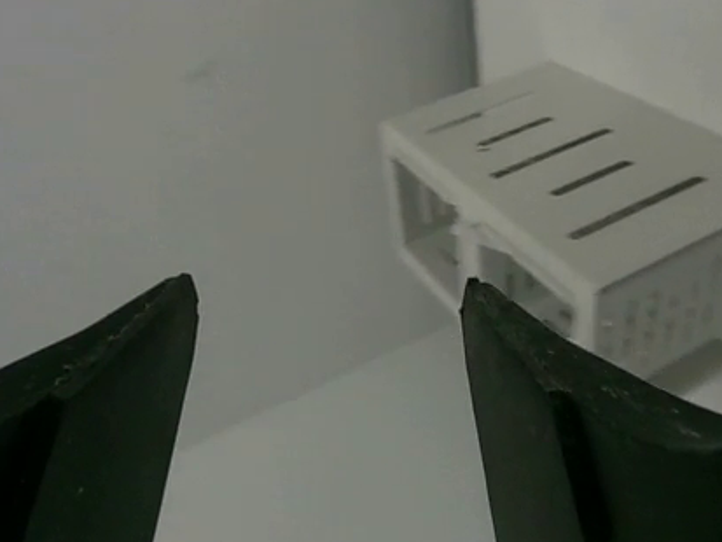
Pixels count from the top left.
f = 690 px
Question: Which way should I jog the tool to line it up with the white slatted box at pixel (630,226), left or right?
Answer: I'd say right.

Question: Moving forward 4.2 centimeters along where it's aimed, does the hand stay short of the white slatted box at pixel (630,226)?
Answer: Yes

